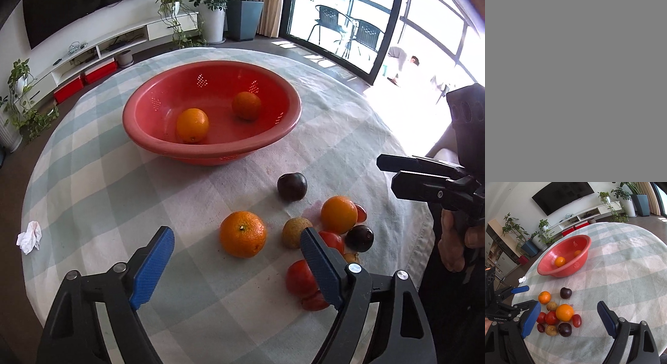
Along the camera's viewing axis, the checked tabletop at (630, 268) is 17.0 cm out.
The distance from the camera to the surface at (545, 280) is 31.2 cm.
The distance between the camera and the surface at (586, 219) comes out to 178.6 cm.
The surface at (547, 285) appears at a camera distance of 28.2 cm.
